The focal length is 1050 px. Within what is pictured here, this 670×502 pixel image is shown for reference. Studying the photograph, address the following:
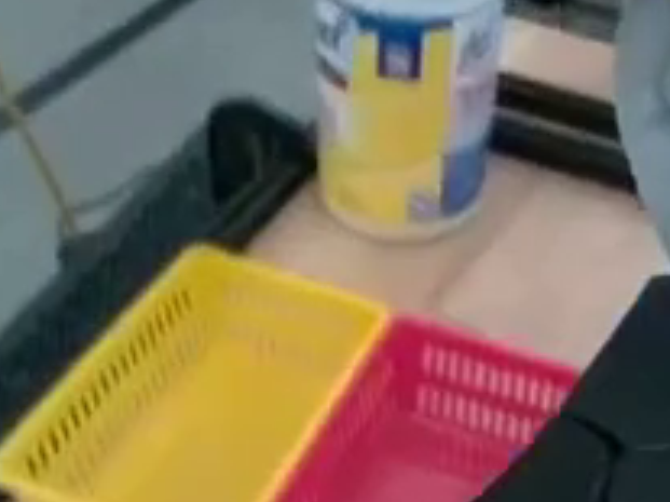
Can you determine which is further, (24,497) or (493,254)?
(493,254)

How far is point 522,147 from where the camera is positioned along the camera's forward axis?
0.719 meters

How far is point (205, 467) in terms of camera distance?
0.543 metres

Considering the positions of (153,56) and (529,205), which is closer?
(529,205)

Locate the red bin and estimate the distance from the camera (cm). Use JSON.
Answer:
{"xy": [415, 435], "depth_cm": 55.4}

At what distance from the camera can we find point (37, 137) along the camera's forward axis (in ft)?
7.169

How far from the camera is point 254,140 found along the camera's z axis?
28.17 inches

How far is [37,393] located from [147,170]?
1547 mm

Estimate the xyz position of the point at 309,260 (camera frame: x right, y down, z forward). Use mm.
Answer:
(-12, 5, 654)

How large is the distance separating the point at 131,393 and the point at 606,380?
489mm

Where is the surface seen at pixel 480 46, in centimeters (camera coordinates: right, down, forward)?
(8.0, -11.3, 57.5)

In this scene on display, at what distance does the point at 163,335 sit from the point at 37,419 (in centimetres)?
8.5

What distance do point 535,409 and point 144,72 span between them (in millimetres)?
1944

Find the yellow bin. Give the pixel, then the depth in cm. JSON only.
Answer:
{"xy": [182, 396], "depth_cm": 57.3}

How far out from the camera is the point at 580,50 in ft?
2.683

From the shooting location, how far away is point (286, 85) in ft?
7.550

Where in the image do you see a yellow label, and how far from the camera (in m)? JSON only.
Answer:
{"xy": [412, 40], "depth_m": 0.560}

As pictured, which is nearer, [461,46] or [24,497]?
[24,497]

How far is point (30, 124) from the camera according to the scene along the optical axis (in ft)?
7.254

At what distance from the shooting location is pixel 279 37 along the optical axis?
245.1cm
